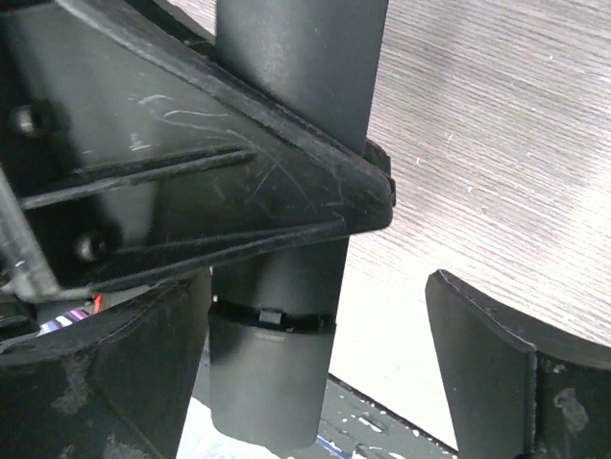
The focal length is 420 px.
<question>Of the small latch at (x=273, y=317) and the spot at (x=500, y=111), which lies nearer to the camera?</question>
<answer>The small latch at (x=273, y=317).</answer>
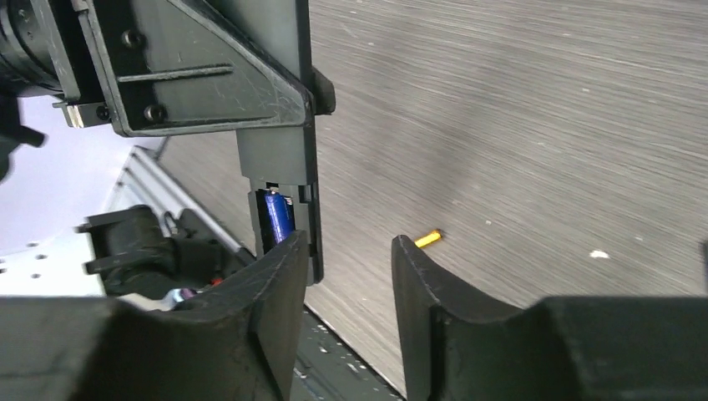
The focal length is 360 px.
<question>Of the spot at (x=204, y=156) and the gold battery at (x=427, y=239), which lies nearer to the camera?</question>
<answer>The gold battery at (x=427, y=239).</answer>
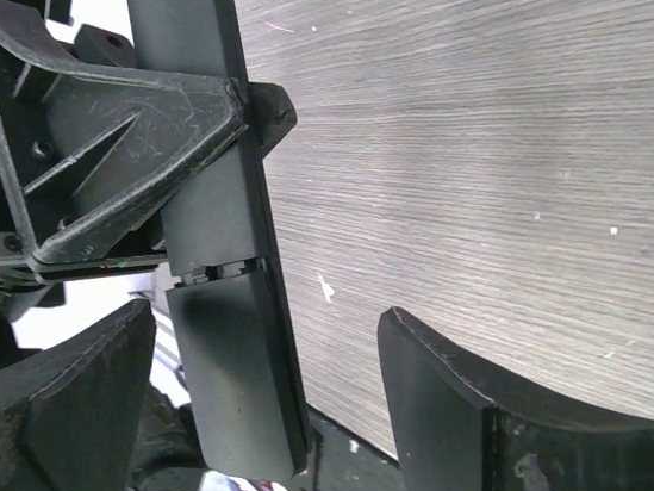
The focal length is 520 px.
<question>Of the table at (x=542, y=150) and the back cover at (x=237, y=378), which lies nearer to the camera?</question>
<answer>The back cover.</answer>
